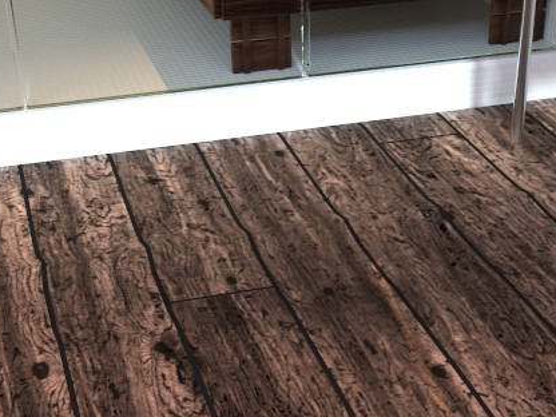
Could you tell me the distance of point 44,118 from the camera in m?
2.78

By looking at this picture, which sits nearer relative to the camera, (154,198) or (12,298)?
(12,298)

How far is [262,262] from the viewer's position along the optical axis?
7.74 ft

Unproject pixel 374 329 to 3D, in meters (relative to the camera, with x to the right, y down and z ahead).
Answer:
(0.17, 0.22, 2.13)

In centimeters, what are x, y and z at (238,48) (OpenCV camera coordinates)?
(-9, -38, 286)

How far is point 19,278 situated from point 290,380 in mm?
643

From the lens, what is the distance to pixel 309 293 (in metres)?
2.25

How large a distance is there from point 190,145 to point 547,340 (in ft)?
3.74

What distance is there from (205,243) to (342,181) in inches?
16.4

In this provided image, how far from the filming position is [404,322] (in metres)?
2.15

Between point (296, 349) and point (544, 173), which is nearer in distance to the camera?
point (296, 349)

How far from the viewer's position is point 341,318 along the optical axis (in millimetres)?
2163

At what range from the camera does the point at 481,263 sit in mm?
2334

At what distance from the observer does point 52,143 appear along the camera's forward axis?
9.23 feet

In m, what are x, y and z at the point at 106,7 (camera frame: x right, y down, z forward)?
(-0.39, -0.46, 2.72)

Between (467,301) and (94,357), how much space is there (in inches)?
27.4

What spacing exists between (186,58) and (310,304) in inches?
34.0

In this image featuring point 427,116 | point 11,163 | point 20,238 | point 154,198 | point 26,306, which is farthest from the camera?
point 427,116

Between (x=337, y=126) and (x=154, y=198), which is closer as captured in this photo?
(x=154, y=198)

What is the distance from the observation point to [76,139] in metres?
2.83

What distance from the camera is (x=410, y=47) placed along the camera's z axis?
2977mm

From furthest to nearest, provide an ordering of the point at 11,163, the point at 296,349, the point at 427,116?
the point at 427,116
the point at 11,163
the point at 296,349

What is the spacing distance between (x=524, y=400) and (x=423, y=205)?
2.39 feet
